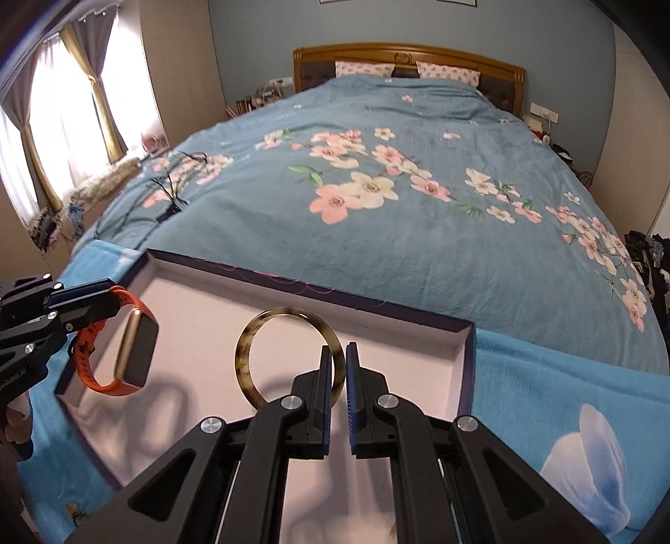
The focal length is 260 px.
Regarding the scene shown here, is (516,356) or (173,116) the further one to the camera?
(173,116)

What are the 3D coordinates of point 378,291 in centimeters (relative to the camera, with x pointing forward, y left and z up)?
(31.0, -5.1, -0.1)

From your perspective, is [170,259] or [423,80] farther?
[423,80]

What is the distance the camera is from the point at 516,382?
133 mm

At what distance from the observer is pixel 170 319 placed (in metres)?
0.19

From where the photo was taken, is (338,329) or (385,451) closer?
(385,451)

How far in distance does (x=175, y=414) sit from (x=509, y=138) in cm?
128.9

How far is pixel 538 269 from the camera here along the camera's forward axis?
0.30 meters

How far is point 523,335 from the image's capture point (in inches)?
10.08

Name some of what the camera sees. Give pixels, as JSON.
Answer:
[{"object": "tortoiseshell bangle", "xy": [251, 335]}, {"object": "curtained window", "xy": [63, 121]}, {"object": "light blue blanket", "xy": [565, 385]}]

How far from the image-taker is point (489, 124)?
0.86m

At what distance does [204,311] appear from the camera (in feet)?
0.64

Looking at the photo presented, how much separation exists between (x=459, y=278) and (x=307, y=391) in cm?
26.8

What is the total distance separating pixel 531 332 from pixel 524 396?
0.18 m

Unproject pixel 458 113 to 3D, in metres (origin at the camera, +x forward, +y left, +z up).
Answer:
(0.999, -0.641, 0.924)

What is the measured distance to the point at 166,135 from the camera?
1.62 meters

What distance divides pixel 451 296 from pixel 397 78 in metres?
1.75

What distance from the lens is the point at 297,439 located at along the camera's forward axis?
0.07 meters
